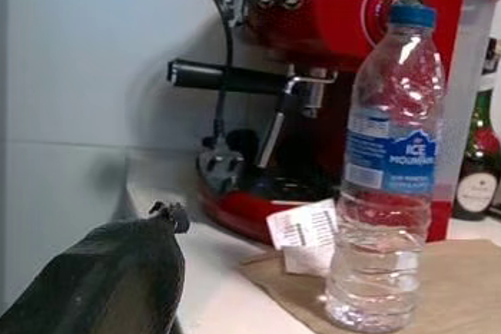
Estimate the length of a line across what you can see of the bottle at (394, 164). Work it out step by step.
Real span ≈ 5.9 cm
Edge pixels: (345, 157), (435, 171)
Span in pixels = √((435 − 345)² + (171 − 157)²) = 91 px
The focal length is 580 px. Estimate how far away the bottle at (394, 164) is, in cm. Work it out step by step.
Depth = focal length × real span / span in pixels = 580 × 5.9 / 91 = 37.6 cm
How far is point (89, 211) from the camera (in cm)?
70.0
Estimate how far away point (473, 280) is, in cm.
52.5
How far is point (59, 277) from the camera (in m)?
0.071
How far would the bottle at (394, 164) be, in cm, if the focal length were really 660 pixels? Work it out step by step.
Depth = focal length × real span / span in pixels = 660 × 5.9 / 91 = 42.8 cm
